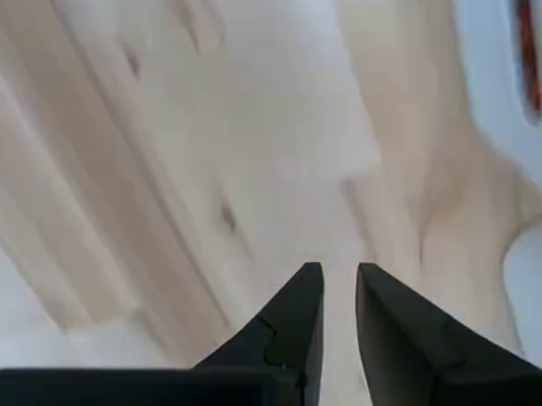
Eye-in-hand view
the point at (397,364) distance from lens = 0.071 m
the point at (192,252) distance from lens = 0.202 m
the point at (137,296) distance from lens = 0.212 m
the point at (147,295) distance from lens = 0.211 m
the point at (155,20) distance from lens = 0.166 m
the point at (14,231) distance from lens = 0.201 m
